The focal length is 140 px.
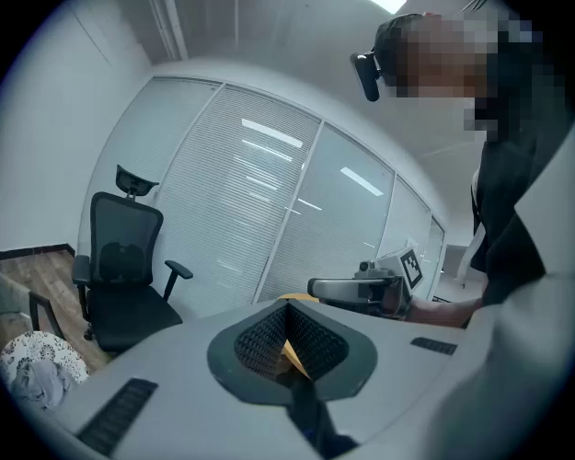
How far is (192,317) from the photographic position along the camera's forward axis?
99.1 cm

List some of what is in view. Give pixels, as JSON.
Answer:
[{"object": "speckled basket", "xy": [37, 345]}]

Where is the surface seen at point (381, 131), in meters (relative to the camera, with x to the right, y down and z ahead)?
(1.251, -1.318, 1.409)

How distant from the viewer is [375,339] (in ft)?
0.157

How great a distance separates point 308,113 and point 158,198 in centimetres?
163.5

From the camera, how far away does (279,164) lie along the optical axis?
112.9 centimetres

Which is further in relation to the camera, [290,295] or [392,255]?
[290,295]

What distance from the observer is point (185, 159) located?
3.130ft

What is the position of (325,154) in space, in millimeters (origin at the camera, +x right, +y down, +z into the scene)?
(366, -736, 1221)

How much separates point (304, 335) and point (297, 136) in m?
1.442

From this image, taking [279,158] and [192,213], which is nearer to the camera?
[192,213]

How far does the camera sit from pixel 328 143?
4.042 feet

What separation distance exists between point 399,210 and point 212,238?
6.854 ft

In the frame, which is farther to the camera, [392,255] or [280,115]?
[280,115]

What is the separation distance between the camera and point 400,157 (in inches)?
58.67

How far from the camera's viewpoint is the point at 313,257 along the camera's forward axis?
3.953 feet

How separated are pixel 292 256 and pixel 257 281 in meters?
0.363

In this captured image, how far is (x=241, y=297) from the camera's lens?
1081 millimetres
